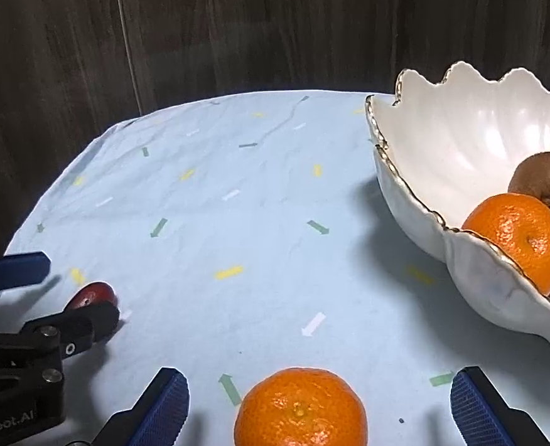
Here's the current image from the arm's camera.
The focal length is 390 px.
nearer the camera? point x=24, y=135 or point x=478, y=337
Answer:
point x=478, y=337
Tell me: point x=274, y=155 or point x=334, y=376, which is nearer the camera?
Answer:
point x=334, y=376
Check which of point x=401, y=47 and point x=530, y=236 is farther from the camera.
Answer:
point x=401, y=47
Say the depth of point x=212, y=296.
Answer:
0.191 m
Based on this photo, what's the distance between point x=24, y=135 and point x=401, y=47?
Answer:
0.603 m
